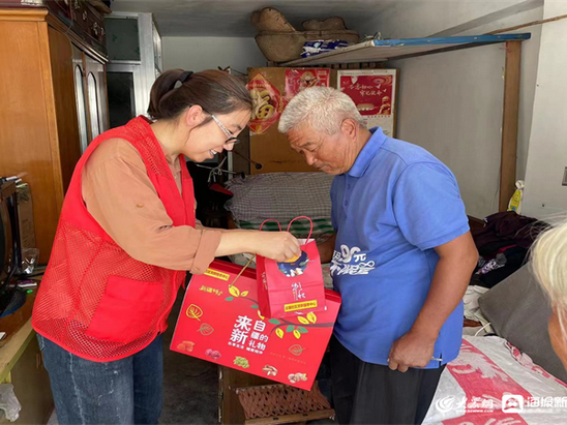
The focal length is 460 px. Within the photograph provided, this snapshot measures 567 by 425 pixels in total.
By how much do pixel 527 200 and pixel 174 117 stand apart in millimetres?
2355

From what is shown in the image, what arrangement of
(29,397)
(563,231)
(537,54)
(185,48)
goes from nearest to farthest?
(563,231)
(29,397)
(537,54)
(185,48)

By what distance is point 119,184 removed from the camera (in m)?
1.15

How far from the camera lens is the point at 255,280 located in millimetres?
1518

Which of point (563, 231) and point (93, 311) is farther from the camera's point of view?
point (93, 311)

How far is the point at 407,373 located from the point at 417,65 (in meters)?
3.80

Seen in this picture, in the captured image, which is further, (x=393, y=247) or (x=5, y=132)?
(x=5, y=132)

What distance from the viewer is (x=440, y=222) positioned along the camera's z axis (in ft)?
4.23

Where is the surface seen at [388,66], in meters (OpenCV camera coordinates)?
(1.17, -1.63, 5.17)

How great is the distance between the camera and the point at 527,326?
2140mm

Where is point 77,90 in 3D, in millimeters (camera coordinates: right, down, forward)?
(-1250, -739, 2735)

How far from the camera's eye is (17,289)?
6.89ft

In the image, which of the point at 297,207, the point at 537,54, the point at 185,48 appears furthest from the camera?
the point at 185,48

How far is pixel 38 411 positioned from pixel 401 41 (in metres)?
2.79

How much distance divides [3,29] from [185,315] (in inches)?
64.7

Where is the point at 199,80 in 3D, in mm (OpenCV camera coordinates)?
(-241, -378, 1301)

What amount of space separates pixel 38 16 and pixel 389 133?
3.76 metres

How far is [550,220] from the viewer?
102cm

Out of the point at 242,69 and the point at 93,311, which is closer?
the point at 93,311

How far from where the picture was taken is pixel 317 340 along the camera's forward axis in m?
1.53

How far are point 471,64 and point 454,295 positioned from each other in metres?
2.76

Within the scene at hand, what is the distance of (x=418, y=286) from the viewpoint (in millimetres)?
1450

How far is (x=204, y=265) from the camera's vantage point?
4.02ft
